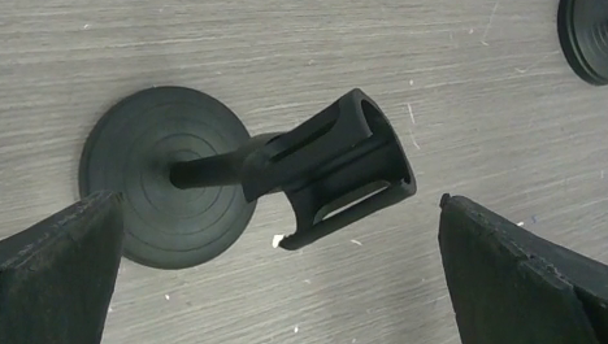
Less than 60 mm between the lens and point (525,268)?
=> Nope.
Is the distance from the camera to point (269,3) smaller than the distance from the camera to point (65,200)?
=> Nope.
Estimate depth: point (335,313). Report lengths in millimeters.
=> 408
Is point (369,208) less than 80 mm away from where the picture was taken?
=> Nope.
